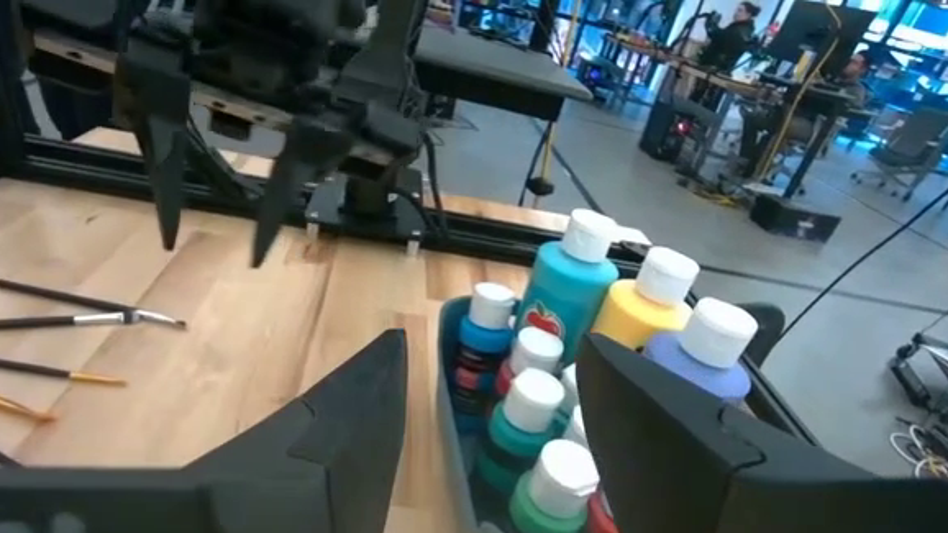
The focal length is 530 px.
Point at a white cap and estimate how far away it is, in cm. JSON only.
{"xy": [720, 330], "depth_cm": 23.5}
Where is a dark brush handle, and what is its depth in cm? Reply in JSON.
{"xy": [20, 287], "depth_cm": 39.0}
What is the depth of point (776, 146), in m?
3.926
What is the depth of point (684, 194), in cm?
421.8
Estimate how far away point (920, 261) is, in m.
3.956
